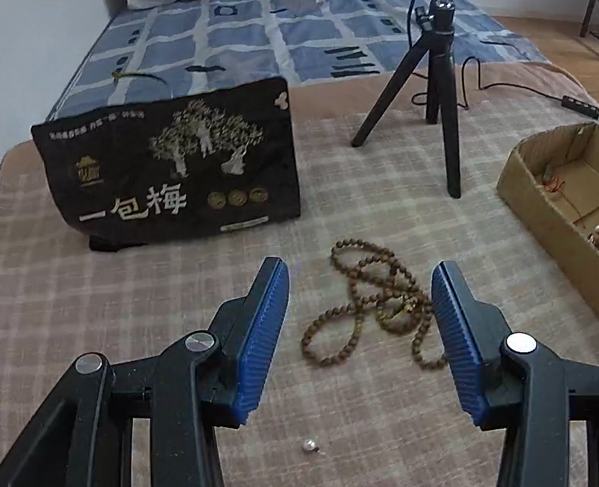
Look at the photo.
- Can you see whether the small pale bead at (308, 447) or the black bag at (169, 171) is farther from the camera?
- the black bag
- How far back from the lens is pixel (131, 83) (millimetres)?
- 607 mm
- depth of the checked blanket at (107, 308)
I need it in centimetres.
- 32.6 cm
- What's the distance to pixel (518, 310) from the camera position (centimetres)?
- 29.6 cm
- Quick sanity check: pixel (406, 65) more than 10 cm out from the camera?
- yes
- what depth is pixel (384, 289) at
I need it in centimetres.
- 31.9 cm
